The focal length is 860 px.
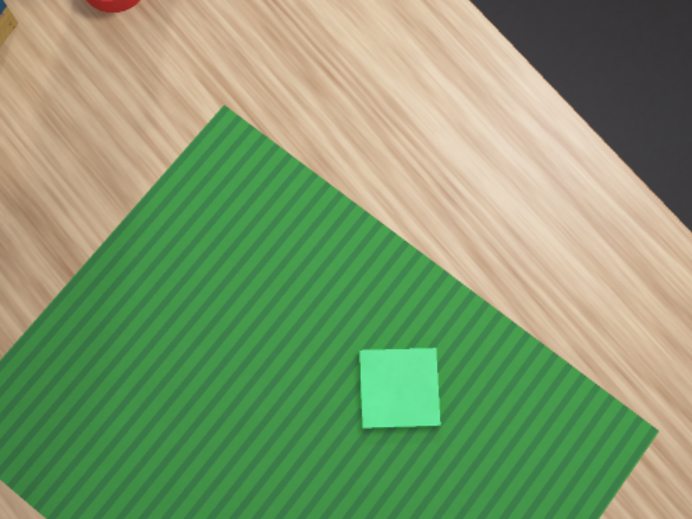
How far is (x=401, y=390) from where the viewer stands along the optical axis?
65.4 cm

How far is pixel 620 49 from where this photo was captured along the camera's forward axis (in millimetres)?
1666

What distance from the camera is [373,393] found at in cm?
65.2

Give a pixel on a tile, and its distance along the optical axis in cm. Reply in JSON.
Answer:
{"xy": [398, 387], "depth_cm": 65.4}

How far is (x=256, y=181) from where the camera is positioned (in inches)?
27.43

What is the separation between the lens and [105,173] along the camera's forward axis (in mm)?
695

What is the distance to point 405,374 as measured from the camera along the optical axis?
0.657 metres

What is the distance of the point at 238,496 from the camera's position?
636mm
